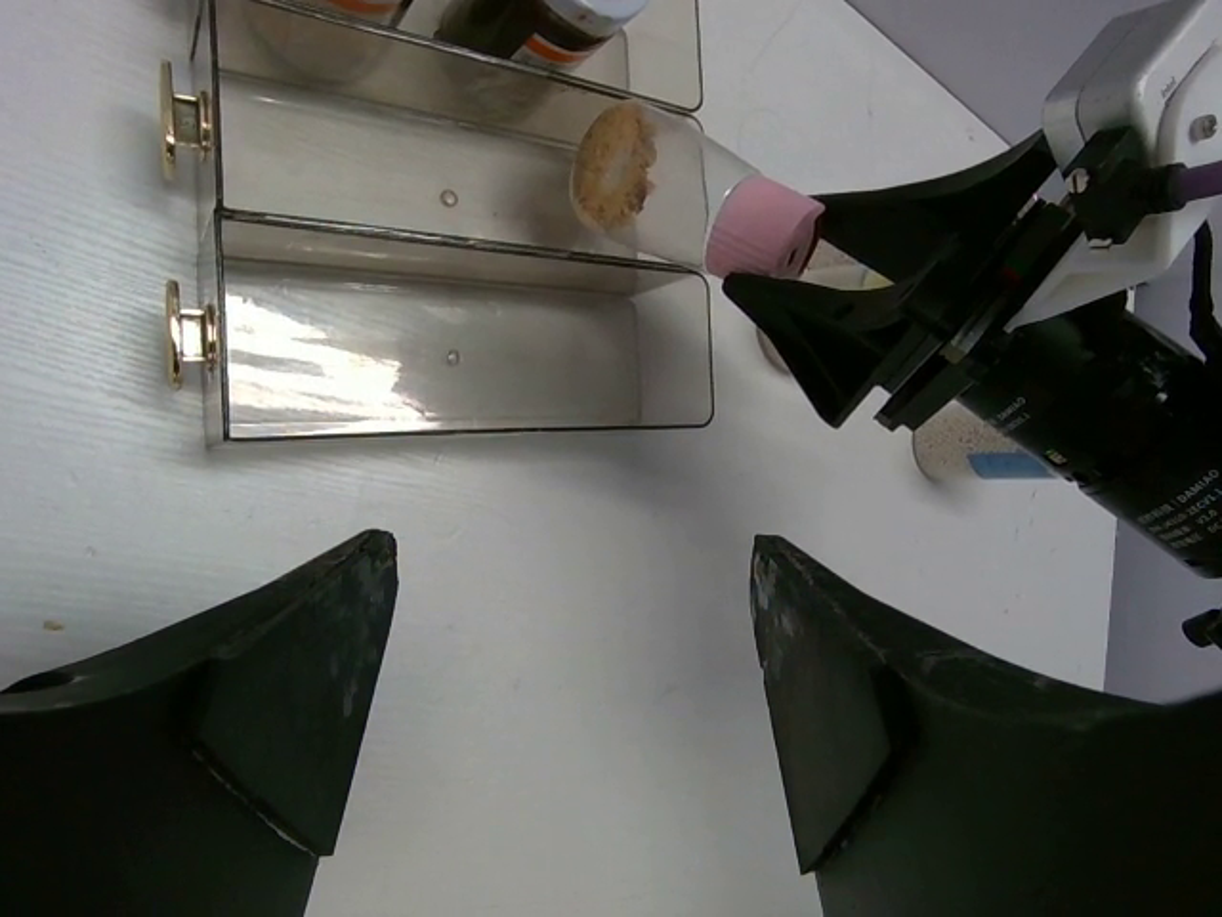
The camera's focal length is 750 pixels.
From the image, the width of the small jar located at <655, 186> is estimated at 0.054 meters.
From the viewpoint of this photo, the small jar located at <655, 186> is 0.322 meters away.
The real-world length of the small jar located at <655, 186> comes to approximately 0.114 meters.
